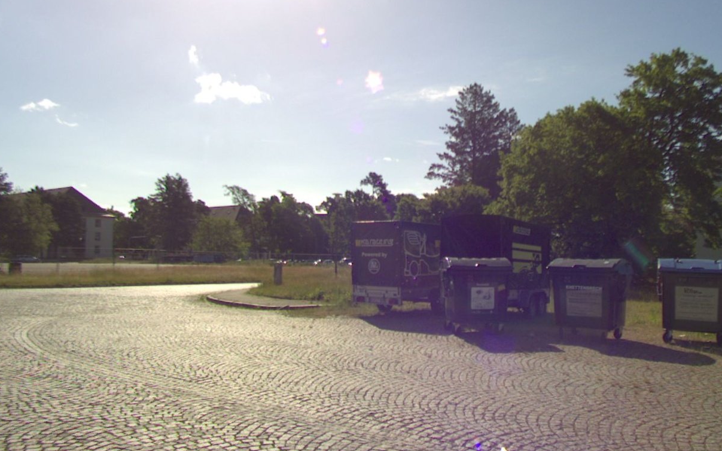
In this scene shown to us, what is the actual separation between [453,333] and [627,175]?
65.9 feet

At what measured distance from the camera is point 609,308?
9992mm

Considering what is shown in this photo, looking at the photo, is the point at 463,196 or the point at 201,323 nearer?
the point at 201,323

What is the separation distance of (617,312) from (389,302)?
5.63m

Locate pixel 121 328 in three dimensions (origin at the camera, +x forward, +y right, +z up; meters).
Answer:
(12.66, -4.93, -2.08)

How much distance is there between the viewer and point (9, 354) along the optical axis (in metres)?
9.35

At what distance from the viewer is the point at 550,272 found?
10.6 metres

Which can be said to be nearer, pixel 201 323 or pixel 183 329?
pixel 183 329

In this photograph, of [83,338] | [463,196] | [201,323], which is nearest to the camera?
[83,338]

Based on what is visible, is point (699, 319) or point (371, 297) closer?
point (699, 319)

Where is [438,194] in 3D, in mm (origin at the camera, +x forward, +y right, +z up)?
(78312, 10380, 3929)

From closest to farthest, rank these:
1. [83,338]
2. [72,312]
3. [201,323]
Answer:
[83,338], [201,323], [72,312]

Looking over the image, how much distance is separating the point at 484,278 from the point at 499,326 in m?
0.94

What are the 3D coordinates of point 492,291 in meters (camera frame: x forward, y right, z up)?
(11.06, 2.48, -1.20)

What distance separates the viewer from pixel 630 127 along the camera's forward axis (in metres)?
30.7

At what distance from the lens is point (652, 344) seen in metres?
9.72

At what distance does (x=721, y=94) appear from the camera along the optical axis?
30.6 m

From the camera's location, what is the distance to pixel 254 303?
62.0 feet

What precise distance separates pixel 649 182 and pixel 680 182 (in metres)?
1.60

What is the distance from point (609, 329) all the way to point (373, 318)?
19.8ft

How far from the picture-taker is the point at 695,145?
3302cm

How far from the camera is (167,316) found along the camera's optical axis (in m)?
15.1

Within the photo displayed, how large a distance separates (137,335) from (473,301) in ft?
20.7
